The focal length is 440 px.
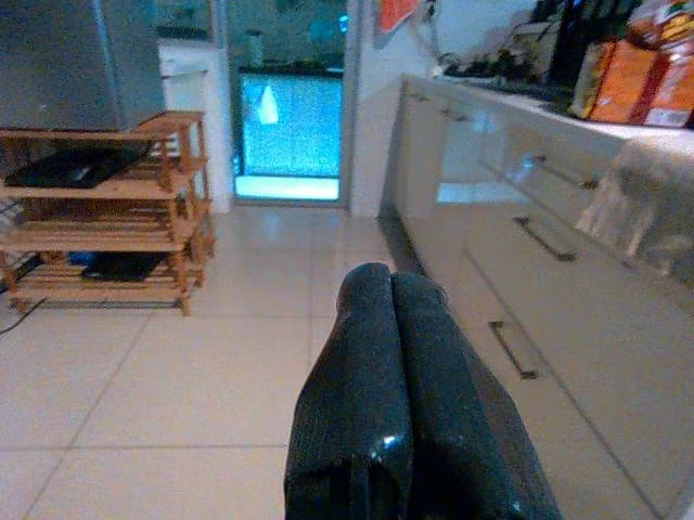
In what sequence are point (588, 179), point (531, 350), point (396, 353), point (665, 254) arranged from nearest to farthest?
point (396, 353), point (665, 254), point (588, 179), point (531, 350)

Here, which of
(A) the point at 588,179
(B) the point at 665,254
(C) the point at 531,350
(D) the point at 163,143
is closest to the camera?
(B) the point at 665,254

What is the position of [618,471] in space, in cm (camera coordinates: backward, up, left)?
(-59.1, -28.2, -35.9)

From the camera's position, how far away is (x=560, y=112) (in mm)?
827

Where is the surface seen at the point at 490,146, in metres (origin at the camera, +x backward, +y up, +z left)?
(-1.023, 0.267, -0.323)

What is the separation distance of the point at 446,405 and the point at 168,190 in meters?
1.325

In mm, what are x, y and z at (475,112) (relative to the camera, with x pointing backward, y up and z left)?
(-1115, 379, -314)

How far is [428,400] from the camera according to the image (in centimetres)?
6.1

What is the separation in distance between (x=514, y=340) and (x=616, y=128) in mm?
437

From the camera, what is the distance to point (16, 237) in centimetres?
127.0

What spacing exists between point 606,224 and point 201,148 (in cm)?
133.8

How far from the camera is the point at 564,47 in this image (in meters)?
0.988

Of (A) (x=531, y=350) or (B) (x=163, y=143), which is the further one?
(B) (x=163, y=143)

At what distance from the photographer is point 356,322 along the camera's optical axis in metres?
0.076

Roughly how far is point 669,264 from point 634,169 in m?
0.148

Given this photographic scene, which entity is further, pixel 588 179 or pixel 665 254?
pixel 588 179

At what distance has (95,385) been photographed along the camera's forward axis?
1132 mm

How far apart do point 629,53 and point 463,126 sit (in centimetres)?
53.0

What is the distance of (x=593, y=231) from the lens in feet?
2.026

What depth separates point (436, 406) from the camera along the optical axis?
60mm

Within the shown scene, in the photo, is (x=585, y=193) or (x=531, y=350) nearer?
(x=585, y=193)

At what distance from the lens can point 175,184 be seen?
129.8 cm

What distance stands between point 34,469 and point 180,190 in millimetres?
757
